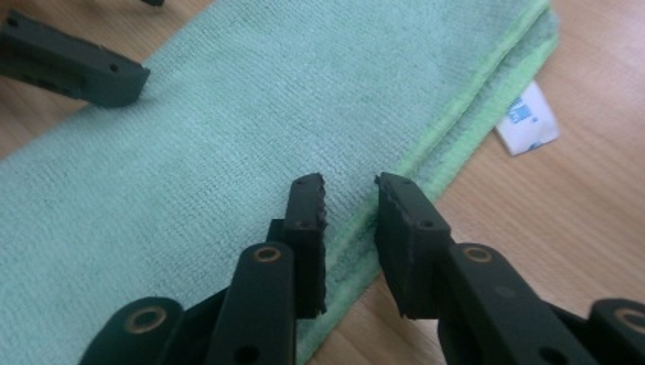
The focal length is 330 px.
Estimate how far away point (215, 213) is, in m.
0.102
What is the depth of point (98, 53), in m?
0.109
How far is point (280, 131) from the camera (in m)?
0.114
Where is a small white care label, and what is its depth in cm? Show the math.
Pixel: (527, 128)
Edges: (514, 102), (537, 147)
Apparent span = √((537 - 514)² + (147 - 102)²) = 51 px
True span ≈ 2.0 cm
Distance from the camera = focal length · true span / apparent span = 330 · 2.0 / 51 = 12.9 cm
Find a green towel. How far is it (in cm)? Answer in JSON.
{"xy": [350, 90], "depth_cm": 12.0}
